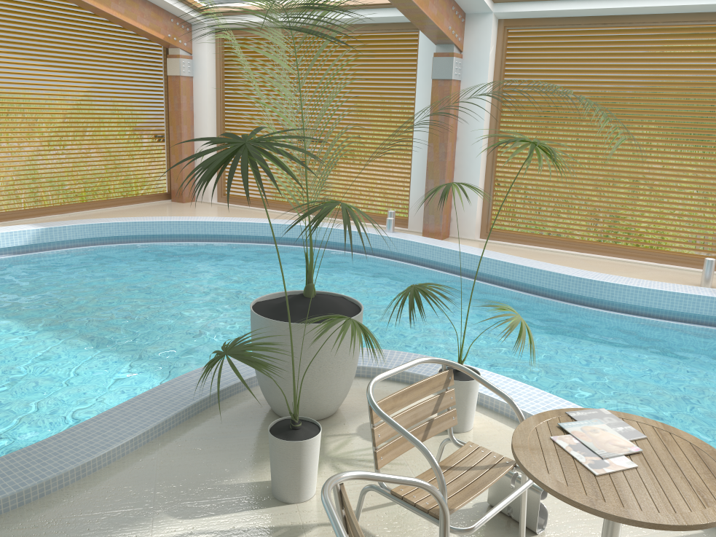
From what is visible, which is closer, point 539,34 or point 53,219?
point 539,34

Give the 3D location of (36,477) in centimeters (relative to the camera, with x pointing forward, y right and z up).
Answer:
(296, -147, -96)

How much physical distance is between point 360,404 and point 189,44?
897cm

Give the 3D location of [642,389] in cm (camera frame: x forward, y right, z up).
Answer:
(502, 220, -94)

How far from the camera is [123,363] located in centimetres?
512

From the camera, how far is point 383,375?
2624 millimetres

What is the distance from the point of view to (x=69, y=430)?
3.38 meters

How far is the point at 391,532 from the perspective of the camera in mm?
2801

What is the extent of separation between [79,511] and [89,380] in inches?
82.0

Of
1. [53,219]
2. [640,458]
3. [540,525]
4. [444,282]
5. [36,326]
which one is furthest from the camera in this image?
[53,219]

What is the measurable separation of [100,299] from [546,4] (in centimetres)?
639

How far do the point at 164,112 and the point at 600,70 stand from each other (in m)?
7.48

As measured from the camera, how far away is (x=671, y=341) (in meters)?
6.14

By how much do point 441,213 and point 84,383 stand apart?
5.60m

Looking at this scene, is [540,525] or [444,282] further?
[444,282]

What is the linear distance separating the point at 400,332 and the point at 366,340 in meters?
3.20

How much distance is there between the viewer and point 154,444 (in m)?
3.44

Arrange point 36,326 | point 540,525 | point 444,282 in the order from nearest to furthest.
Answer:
point 540,525
point 36,326
point 444,282

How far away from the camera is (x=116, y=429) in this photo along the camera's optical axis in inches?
135

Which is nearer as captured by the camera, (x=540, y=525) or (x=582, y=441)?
(x=582, y=441)

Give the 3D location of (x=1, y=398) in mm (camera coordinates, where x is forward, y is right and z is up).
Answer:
(4452, -2459, -893)

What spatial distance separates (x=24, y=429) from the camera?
4050 millimetres

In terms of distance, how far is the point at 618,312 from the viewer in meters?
6.99
